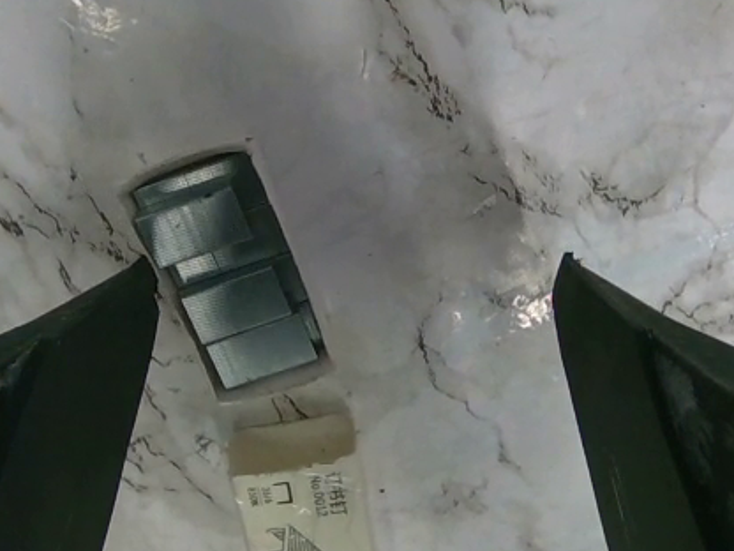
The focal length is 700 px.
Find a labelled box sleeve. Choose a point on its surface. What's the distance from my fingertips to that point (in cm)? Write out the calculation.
Where the fingertips would meet: at (353, 281), depth ≈ 14.9 cm
Labelled box sleeve: at (299, 520), depth ≈ 16.8 cm
Forward = object depth − fingertip depth = 16.8 − 14.9 = 1.9 cm
Right of the fingertips ≈ -1.4 cm
Down from the fingertips ≈ 6.1 cm
Straight-line distance = √(forward² + right² + down²) = √(1.9² + (-1.4)² + 6.1²) = 6.5 cm
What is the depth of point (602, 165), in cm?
16.5
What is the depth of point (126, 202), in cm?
15.5
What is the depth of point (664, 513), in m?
0.092
